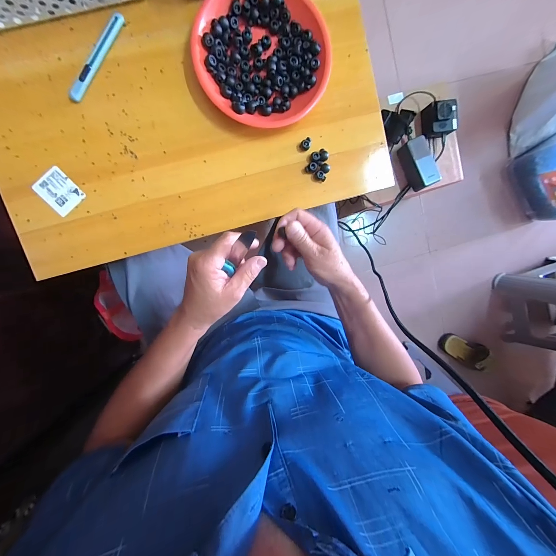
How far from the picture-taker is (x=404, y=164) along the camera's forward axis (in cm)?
67.1

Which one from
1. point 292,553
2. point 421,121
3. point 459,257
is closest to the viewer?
point 292,553

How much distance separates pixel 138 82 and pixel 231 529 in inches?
20.66

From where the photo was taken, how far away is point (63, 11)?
328mm

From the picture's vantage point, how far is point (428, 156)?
626 millimetres

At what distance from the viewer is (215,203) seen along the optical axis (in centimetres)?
38.5

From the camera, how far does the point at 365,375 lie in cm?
30.5

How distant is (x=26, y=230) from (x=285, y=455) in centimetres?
47.2

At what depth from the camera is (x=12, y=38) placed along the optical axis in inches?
13.08

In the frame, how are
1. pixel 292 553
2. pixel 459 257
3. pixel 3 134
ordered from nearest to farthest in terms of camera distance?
pixel 292 553, pixel 3 134, pixel 459 257

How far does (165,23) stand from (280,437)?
1.841ft

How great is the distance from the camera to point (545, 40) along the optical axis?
0.915 m

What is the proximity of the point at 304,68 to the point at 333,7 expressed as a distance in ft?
0.372

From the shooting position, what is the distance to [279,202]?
398mm

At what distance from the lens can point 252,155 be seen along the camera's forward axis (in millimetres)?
384

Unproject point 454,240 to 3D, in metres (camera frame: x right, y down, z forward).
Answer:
(0.792, -0.169, 1.073)

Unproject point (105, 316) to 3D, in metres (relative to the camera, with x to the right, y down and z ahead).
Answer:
(-0.503, 0.112, 0.696)

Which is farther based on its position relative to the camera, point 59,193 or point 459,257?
point 459,257

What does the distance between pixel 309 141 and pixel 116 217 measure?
327 millimetres

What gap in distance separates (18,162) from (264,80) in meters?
0.382

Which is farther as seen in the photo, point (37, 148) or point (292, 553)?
point (37, 148)

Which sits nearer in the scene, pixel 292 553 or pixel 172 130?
pixel 292 553

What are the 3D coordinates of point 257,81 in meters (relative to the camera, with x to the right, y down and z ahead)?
(-0.032, -0.297, 0.361)
